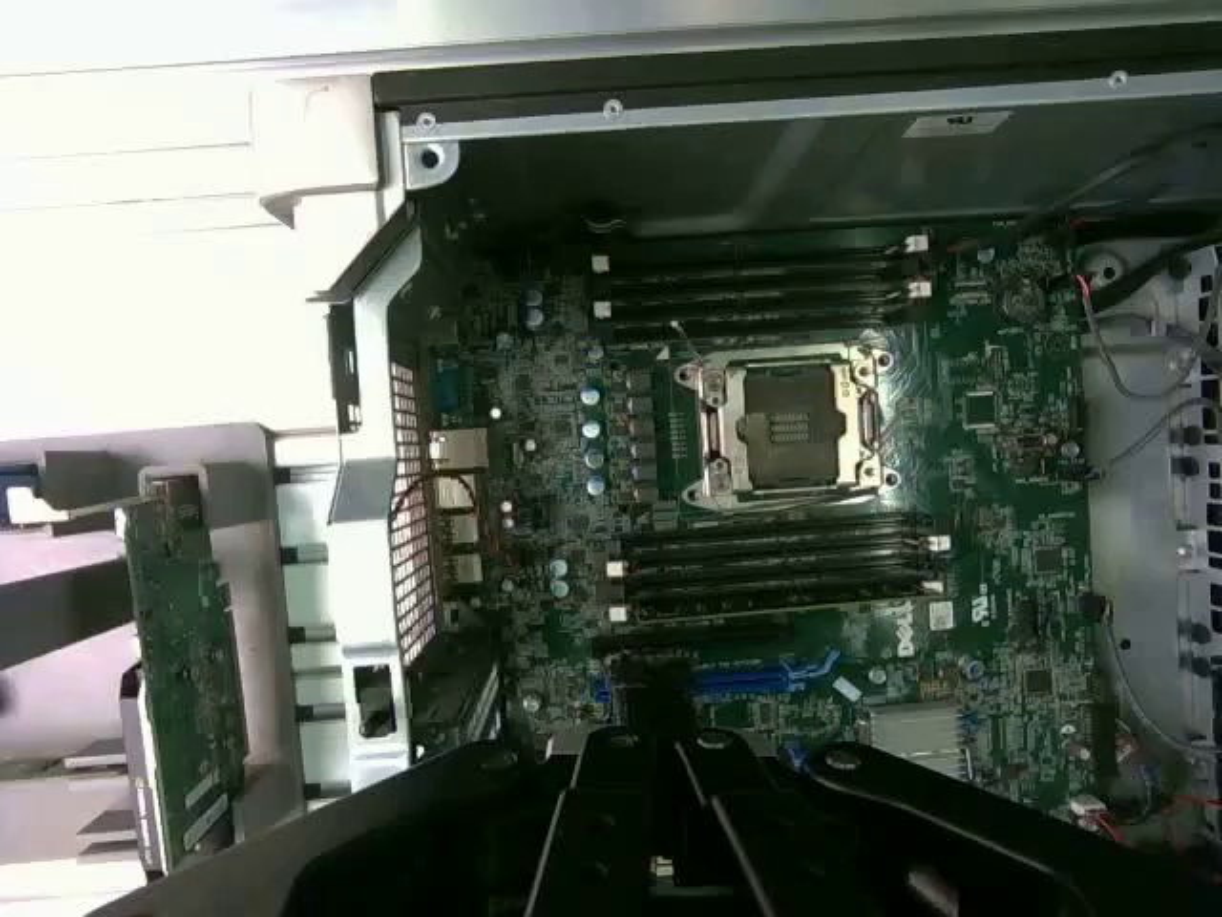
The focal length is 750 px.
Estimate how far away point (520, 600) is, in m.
0.35
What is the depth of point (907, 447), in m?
0.35
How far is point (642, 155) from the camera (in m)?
0.25
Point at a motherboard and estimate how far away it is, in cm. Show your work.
Location: (778, 467)
Edge pixels: (751, 237), (764, 734)
Span in the image = √((764 − 751)² + (734 − 237)²) = 497 px
Physical span ≈ 23.4 cm
Depth = focal length × physical span / span in the image = 750 × 23.4 / 497 = 35.3 cm
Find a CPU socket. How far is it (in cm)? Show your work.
Location: (787, 411)
Edge pixels: (702, 432), (877, 418)
Span in the image = √((877 − 702)² + (432 − 418)²) = 176 px
Physical span ≈ 8.2 cm
Depth = focal length × physical span / span in the image = 750 × 8.2 / 176 = 34.9 cm
